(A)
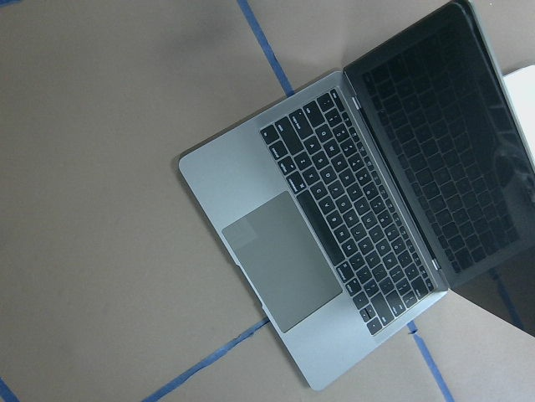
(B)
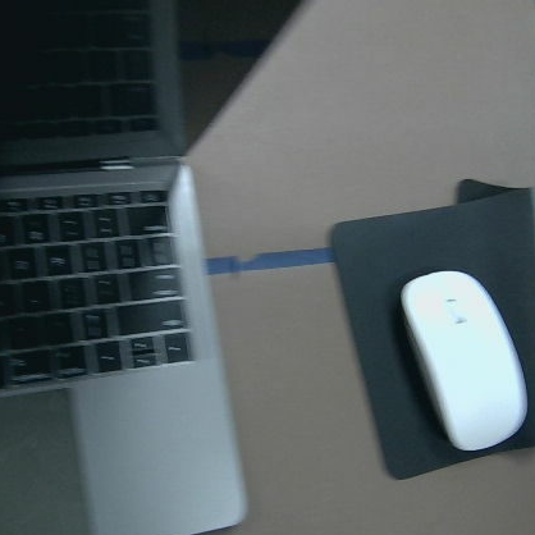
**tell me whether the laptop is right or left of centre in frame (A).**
right

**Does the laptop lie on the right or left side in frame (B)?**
left

